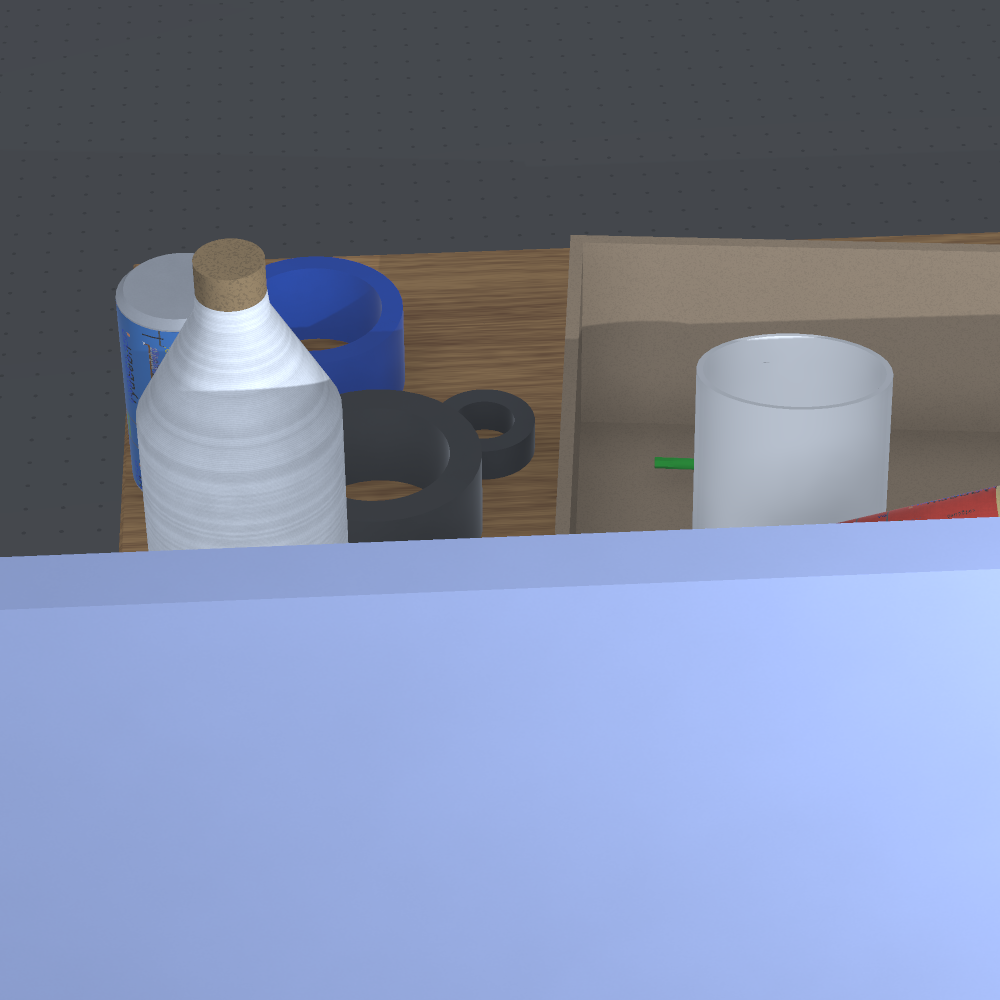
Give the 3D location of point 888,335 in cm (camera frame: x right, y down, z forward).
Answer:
(20.4, -8.6, 171.8)

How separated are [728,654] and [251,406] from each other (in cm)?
56.6

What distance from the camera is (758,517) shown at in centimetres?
151.9

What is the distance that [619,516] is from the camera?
170.1cm

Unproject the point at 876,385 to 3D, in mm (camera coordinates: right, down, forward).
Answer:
(178, -54, 1551)

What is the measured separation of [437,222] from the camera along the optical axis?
3218 mm

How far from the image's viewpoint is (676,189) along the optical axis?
3.261 meters

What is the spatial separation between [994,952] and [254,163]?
97.57 inches

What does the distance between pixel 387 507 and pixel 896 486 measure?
0.277 meters

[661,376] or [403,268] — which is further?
[403,268]

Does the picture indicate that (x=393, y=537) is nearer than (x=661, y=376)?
Yes

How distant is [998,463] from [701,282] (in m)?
0.187

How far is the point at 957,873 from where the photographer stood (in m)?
0.876

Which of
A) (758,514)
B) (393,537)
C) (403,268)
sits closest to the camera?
(758,514)

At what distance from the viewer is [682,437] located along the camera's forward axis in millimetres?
1752

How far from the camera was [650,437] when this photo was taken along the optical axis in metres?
1.753

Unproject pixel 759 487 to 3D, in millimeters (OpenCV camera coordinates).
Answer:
(120, -6, 1512)

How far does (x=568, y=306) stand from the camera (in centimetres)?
164.6

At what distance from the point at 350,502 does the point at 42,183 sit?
170.9cm

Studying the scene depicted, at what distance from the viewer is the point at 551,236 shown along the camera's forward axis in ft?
10.495

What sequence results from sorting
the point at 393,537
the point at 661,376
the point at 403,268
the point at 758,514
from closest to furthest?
the point at 758,514, the point at 393,537, the point at 661,376, the point at 403,268

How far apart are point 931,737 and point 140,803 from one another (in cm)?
20.4

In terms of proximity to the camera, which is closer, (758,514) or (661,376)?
(758,514)
